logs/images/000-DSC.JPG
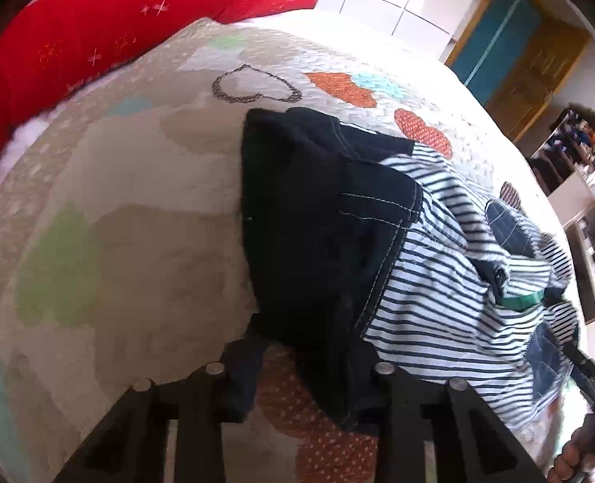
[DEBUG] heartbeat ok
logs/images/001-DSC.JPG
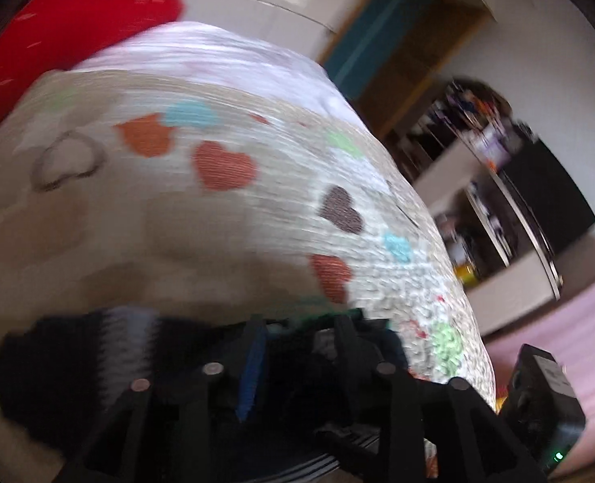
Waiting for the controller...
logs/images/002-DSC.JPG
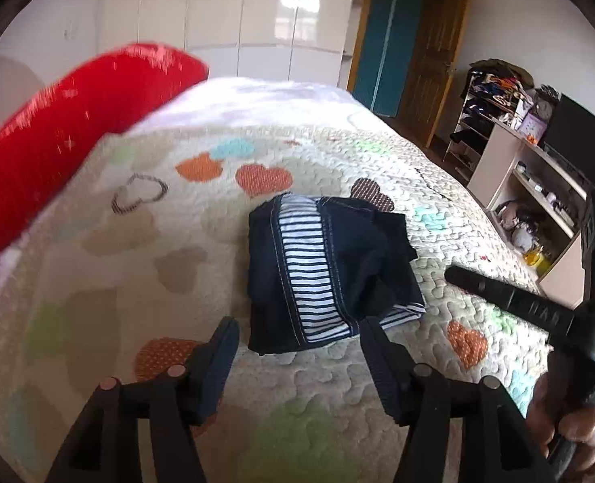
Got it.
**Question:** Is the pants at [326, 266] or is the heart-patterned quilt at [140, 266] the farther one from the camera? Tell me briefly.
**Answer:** The heart-patterned quilt lies farther out.

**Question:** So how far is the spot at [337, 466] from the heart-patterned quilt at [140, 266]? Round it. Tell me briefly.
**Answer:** My estimate is 27 centimeters.

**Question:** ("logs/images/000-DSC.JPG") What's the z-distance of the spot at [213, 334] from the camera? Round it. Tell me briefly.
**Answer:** The camera is 11 centimeters from the spot at [213, 334].

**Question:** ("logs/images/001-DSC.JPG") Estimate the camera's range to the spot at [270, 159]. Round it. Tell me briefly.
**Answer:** Depth: 33 centimeters.

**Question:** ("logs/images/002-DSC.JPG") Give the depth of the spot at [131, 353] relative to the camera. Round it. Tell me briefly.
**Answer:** Looks like 17 centimeters.

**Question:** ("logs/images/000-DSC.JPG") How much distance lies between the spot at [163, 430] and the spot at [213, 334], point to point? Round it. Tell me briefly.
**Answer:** Roughly 6 centimeters.

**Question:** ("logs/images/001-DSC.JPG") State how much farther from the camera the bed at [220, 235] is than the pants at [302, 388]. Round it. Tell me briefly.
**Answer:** It's 9 centimeters farther away.

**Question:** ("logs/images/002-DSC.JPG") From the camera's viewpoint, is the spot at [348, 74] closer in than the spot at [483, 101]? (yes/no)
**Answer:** No

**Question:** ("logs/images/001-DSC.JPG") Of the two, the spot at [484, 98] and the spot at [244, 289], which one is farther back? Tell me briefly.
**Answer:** The spot at [484, 98] lies farther out.

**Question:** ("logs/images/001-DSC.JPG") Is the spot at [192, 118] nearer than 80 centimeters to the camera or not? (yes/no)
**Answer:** Yes

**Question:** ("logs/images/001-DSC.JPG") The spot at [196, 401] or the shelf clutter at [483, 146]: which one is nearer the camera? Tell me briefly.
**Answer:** The spot at [196, 401] is the nearer one.

